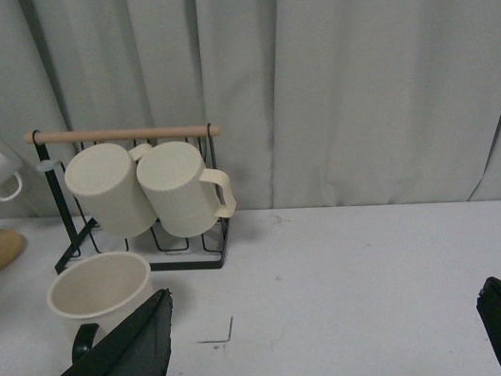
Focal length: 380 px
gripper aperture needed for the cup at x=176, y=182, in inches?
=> 3.3 in
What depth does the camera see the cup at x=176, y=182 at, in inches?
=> 16.1 in
